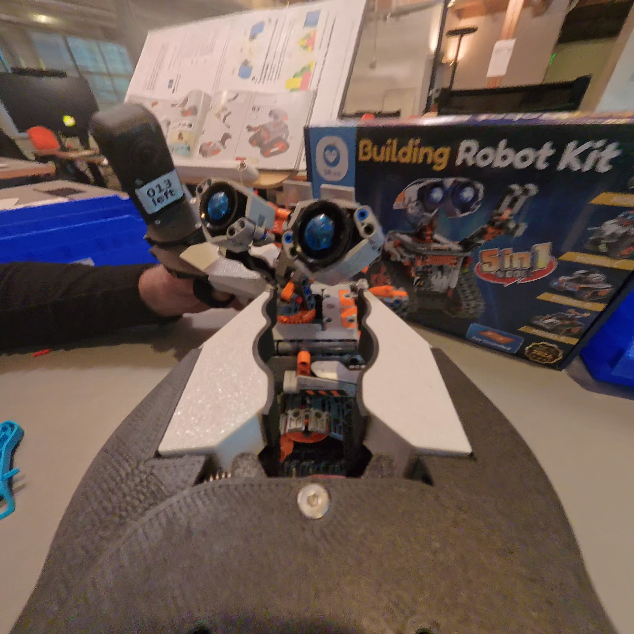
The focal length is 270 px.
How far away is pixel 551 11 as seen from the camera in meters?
4.46

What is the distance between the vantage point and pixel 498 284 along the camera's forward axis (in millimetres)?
273

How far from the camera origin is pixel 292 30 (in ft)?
1.36

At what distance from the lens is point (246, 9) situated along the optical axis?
472.5 centimetres

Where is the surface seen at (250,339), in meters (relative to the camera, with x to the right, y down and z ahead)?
(-0.024, 0.008, 0.095)

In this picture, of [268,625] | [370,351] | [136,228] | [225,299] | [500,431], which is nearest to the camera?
[268,625]

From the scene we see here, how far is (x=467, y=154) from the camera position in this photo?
23.0 cm

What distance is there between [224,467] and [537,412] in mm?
302

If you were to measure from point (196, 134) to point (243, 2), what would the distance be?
6.79 m

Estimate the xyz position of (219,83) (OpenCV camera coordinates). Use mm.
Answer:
(-161, -386, 439)

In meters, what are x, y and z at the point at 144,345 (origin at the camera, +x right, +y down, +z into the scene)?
(-0.222, 0.037, 0.343)

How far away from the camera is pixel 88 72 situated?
15.411 ft

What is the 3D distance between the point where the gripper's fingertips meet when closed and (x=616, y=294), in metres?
0.27

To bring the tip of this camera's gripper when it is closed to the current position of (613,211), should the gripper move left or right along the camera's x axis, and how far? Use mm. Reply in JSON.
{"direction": "right", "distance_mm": 223}

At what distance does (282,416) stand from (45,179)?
2.28 m

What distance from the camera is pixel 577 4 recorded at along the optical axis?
14.791 ft

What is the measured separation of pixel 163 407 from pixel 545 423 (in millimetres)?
313

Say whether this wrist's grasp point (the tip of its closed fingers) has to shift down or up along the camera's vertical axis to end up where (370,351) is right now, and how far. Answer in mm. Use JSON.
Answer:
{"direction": "down", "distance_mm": 28}

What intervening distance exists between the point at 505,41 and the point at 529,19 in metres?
1.24

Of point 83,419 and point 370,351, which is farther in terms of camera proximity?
point 83,419

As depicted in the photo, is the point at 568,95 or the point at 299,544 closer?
the point at 299,544

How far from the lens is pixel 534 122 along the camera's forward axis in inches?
7.87

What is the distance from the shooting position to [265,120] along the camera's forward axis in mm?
399

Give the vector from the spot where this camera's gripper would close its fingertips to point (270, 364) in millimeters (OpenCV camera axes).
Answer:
(-29, 44, 12)

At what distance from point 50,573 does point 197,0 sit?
6830 millimetres

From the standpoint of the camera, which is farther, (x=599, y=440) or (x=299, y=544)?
(x=599, y=440)

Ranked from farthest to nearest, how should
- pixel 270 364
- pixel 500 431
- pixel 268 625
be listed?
pixel 270 364, pixel 500 431, pixel 268 625
